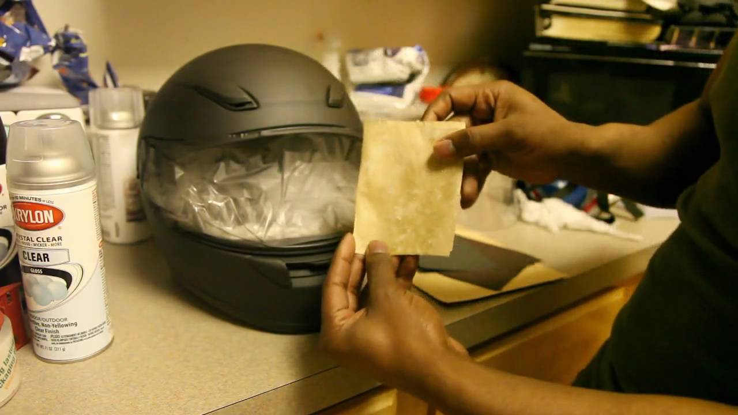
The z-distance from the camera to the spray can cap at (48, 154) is 562 millimeters.
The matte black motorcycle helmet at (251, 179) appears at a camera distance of 709 millimeters.
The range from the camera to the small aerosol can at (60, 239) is 571 millimeters.
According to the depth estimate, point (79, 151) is 579 millimeters from the camera.
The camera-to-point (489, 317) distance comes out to 741 millimeters.
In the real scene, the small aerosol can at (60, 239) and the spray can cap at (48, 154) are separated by 68 millimeters, point to point.
